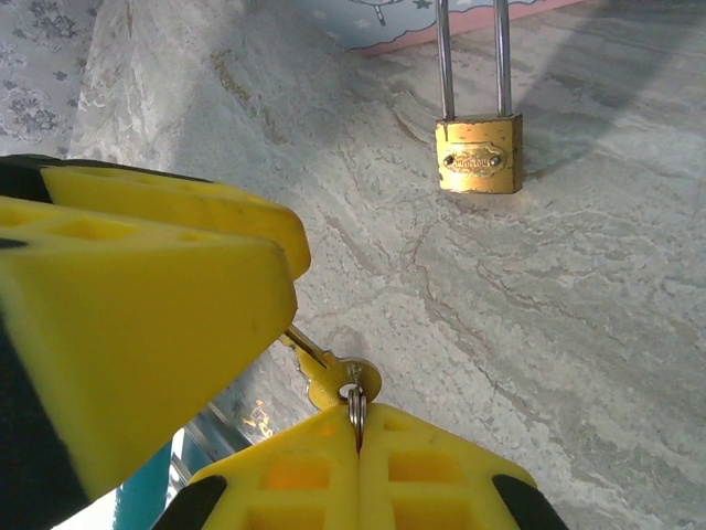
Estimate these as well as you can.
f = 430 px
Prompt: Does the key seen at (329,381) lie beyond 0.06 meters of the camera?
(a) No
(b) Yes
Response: (b)

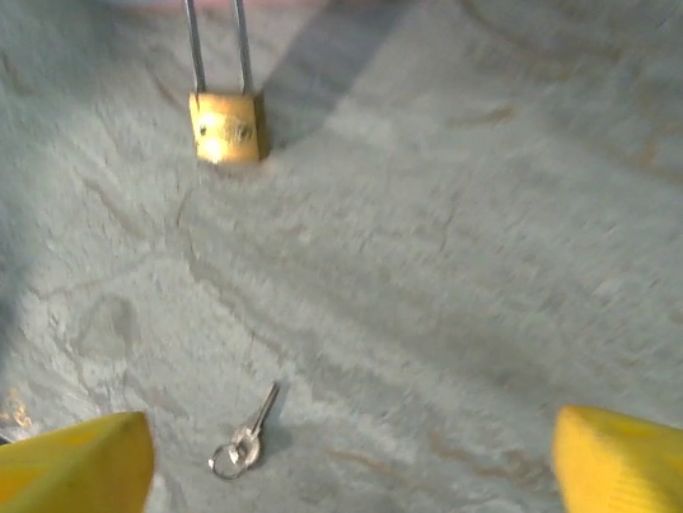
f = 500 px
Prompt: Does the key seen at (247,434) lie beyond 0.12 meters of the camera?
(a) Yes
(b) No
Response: (a)

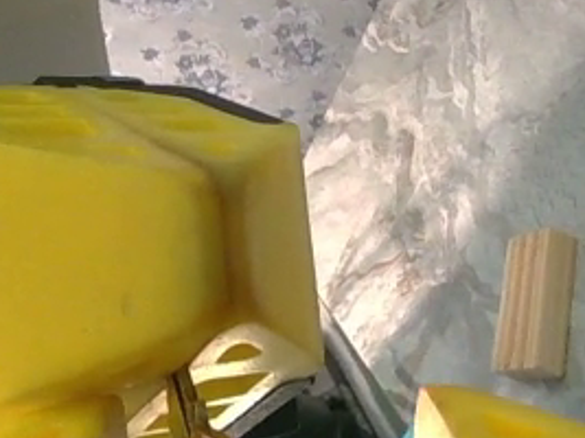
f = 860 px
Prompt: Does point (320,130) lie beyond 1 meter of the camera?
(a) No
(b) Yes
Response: (a)

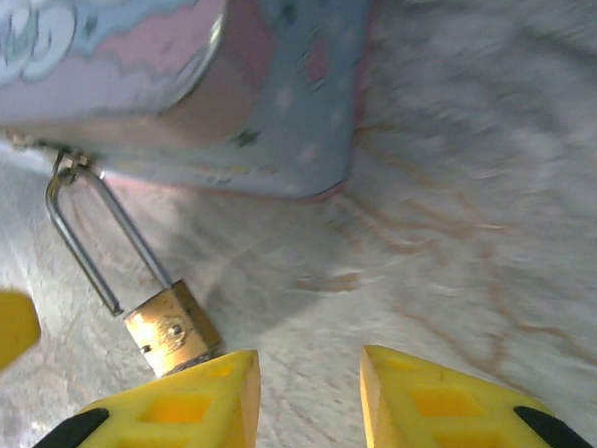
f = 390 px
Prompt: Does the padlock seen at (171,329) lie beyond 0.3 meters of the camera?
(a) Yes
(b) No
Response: (b)

